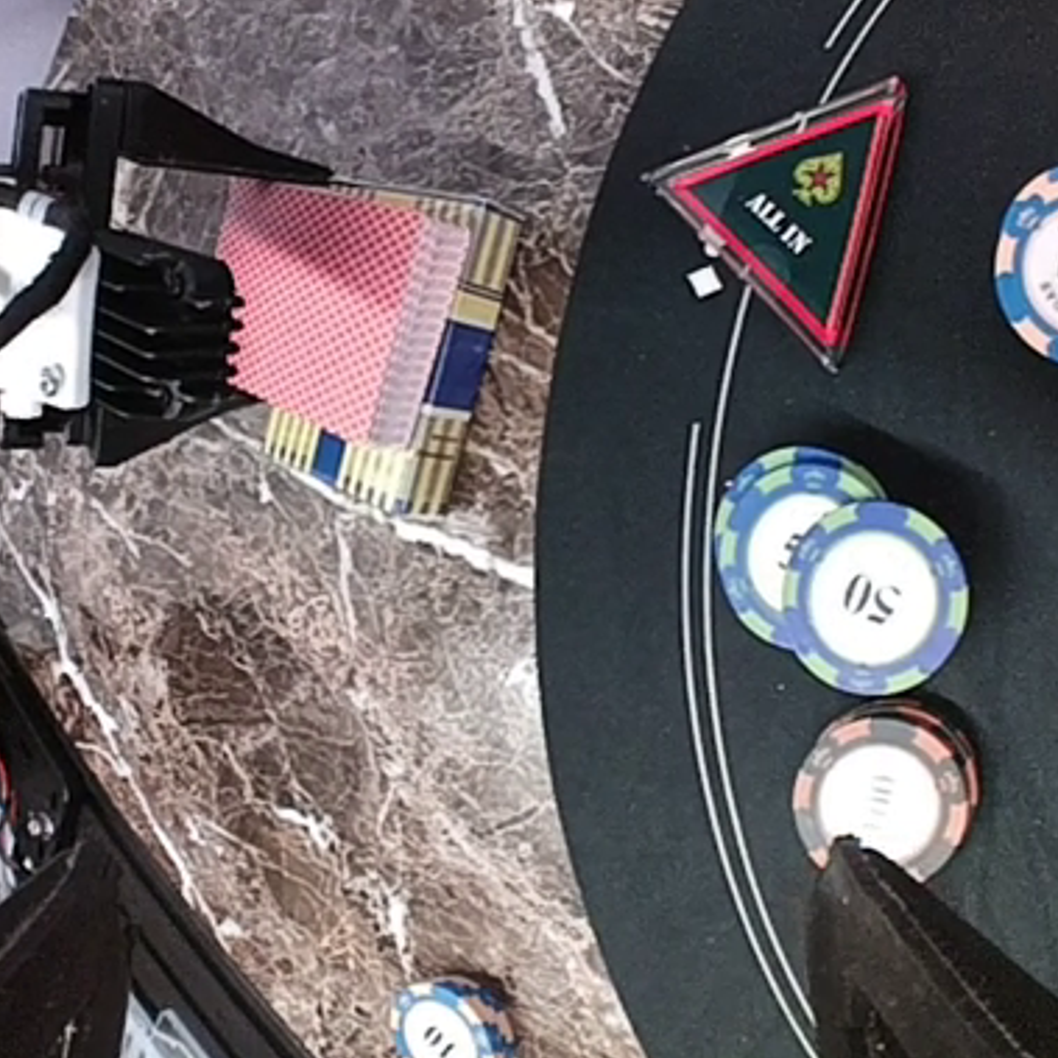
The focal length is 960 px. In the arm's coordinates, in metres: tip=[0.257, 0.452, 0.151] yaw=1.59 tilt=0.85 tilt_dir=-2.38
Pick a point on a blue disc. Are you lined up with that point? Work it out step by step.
Blue disc: pixel (872, 584)
Where the gripper would land if it went straight down: (826, 723)
Offset right in the image ≈ 0.015 m
Offset up in the image ≈ 0.031 m
Image right, in the arm's axes = (cos(yaw), sin(yaw)) = (cos(1.59), sin(1.59)) = (-0.019, 1.000)
Image up, in the arm's axes = (-sin(yaw), cos(yaw)) = (-1.000, -0.019)
Move = offset right * image right + offset up * image up = 0.015 * (-0.019, 1.000) + 0.031 * (-1.000, -0.019) = (-0.031, 0.014) m
New position = tip + move = (0.257, 0.452) + (-0.031, 0.014) = (0.226, 0.466) m
Distance to move = sqrt((-0.031)^2 + 0.014^2) = 0.034 m
Lined up (within 0.02 m)? 0.034 >= 0.02, so no
